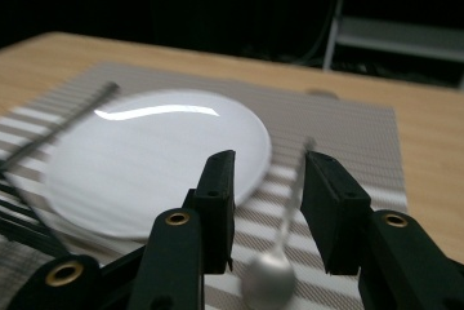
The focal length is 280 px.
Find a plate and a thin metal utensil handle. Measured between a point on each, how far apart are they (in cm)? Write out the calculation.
Plate: at (125, 164), depth ≈ 26.3 cm
Thin metal utensil handle: at (294, 200), depth ≈ 23.6 cm
Difference across the image ≈ 15.7 cm
Depth difference = 26.3 - 23.6 = 2.7 cm
Straight-line distance = √(difference across the image² + depth difference²) = √(15.7² + 2.7²) = 15.9 cm
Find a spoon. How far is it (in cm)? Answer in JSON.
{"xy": [267, 287], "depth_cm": 17.7}
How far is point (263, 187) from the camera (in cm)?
24.7
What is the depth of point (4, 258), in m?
0.196
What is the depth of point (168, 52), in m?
0.485
